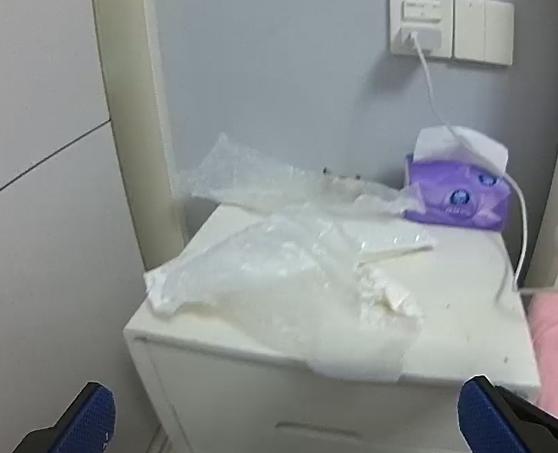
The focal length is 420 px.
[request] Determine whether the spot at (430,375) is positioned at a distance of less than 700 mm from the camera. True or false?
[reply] True.
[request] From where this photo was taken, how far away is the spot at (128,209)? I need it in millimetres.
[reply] Around 641 mm.
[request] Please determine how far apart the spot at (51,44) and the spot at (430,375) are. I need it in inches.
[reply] Around 21.1 in.
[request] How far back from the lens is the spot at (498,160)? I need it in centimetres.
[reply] Around 47.2 cm.
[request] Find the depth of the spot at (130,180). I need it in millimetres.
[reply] Around 661 mm.
